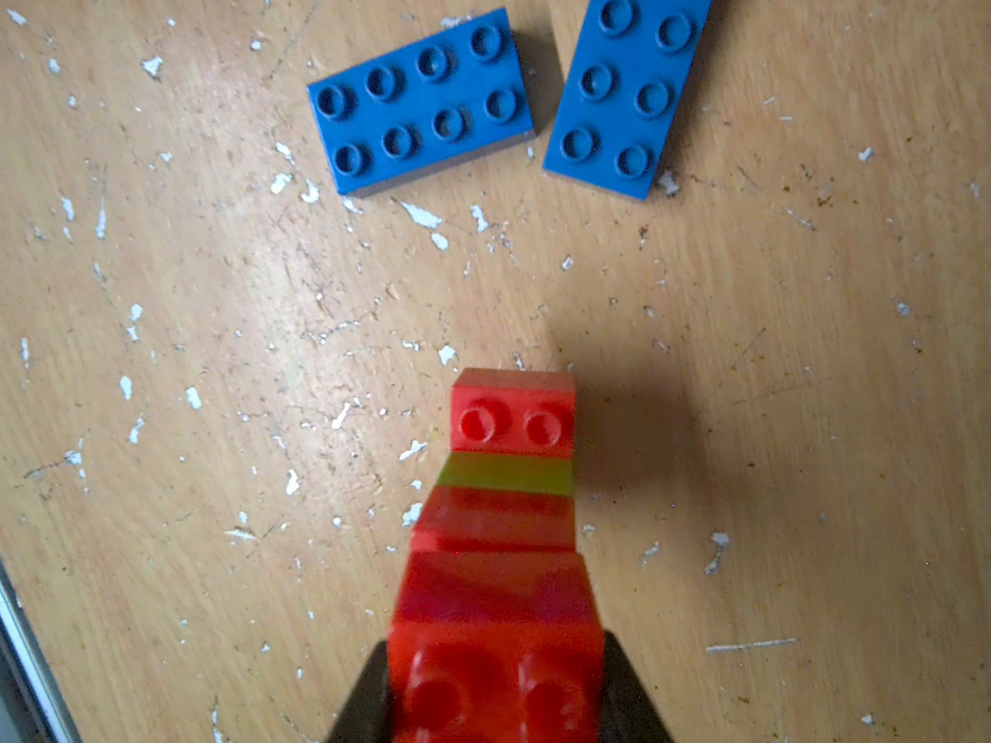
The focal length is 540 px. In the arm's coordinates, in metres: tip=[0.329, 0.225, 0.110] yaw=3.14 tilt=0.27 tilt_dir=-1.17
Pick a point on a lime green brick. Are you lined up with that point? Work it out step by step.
Lime green brick: pixel (475, 470)
Spot straight below the gripper: (479, 668)
Offset right in the picture ≈ -0.005 m
Offset up in the picture ≈ 0.022 m
Picture right, in the arm's axes = (cos(yaw), sin(yaw)) = (cos(3.14), sin(3.14)) = (-1.000, 0.002)
Picture up, in the arm's axes = (-sin(yaw), cos(yaw)) = (-0.002, -1.000)
Move = offset right · picture right + offset up · picture up = -0.005 · (-1.000, 0.002) + 0.022 · (-0.002, -1.000) = (0.005, -0.022) m
New position = tip + move = (0.329, 0.225) + (0.005, -0.022) = (0.334, 0.203) m
Distance to move = √(0.005² + (-0.022)²) = 0.023 m
Lined up (within 0.02 m)? 0.023 ≥ 0.02, so no
